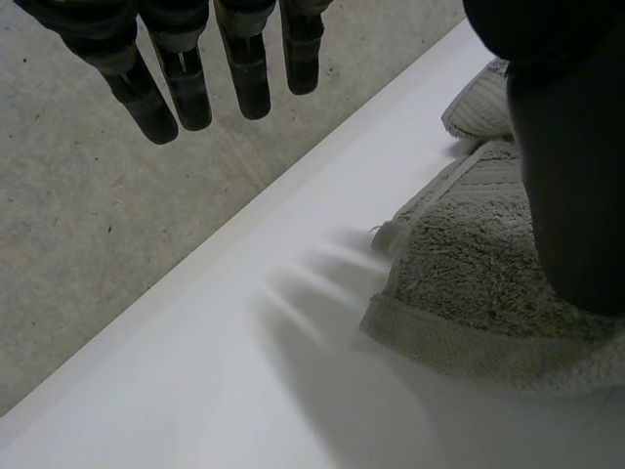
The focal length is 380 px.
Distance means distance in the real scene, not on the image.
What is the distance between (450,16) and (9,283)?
83.1 cm

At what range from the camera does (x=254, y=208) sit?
0.533m

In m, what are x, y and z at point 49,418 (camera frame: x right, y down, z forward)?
(-0.260, 0.178, 0.373)

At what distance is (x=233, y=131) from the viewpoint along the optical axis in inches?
22.89

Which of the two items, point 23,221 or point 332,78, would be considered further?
point 332,78

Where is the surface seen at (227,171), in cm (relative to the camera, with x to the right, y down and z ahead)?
(-13.2, -10.1, 58.5)

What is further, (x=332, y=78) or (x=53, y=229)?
(x=332, y=78)

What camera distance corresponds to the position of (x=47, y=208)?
0.501 meters

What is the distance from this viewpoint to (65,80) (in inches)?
19.31

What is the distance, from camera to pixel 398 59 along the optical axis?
0.675m

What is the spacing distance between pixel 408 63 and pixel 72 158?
1.836 ft

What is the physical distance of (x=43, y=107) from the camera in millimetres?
485

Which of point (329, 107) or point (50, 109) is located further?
point (329, 107)

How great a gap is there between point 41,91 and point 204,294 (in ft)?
1.180

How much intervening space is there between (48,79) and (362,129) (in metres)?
0.406

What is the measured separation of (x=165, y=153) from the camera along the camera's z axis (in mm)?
548

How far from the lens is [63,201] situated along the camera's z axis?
507 millimetres
